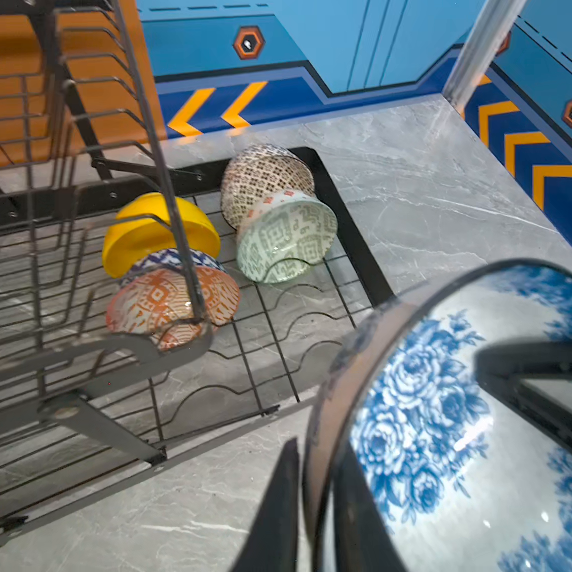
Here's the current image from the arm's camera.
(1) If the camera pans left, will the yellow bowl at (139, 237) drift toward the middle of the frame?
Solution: yes
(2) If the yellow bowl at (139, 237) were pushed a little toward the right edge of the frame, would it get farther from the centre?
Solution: no
